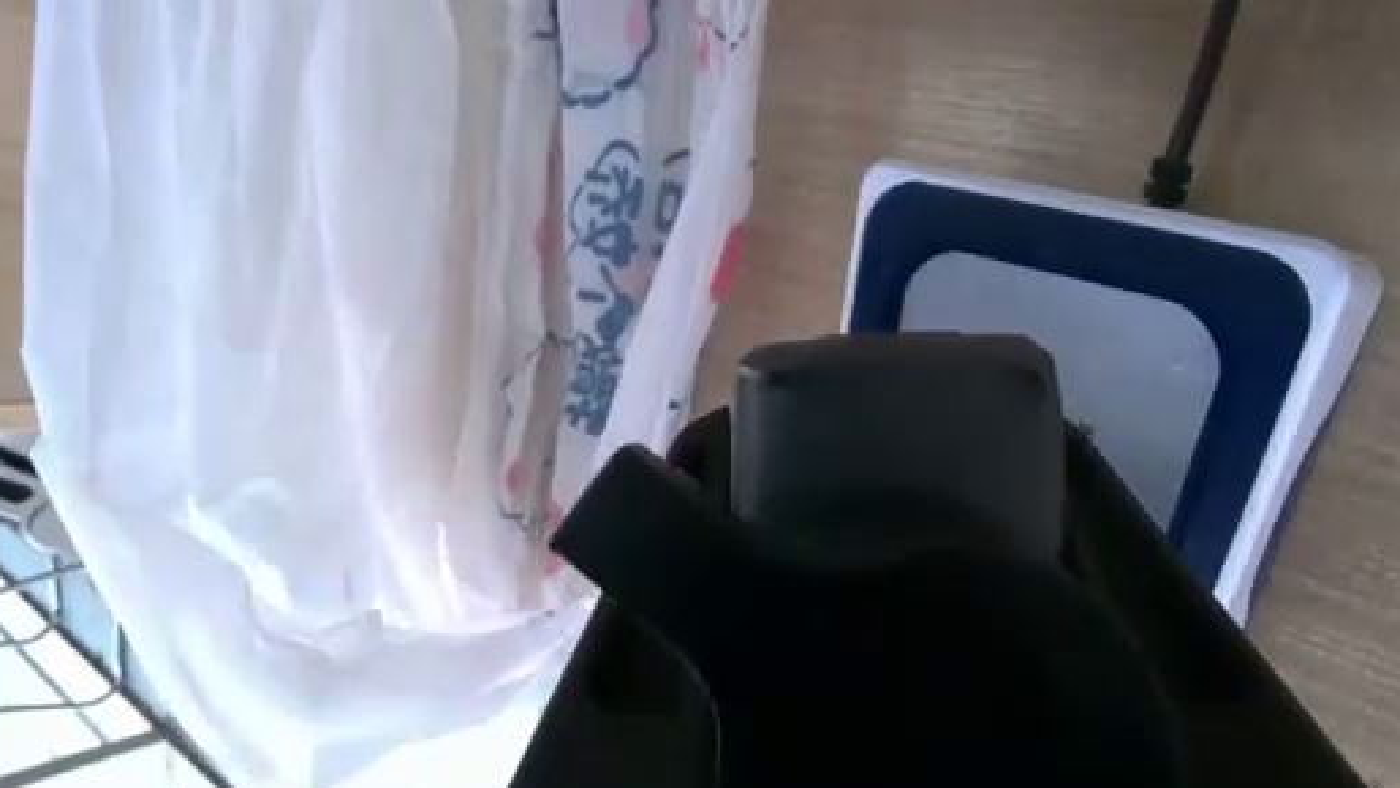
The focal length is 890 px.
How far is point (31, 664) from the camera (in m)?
2.676
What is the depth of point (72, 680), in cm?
266.8
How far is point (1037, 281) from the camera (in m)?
0.168
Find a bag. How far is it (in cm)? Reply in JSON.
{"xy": [390, 202], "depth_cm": 31.9}
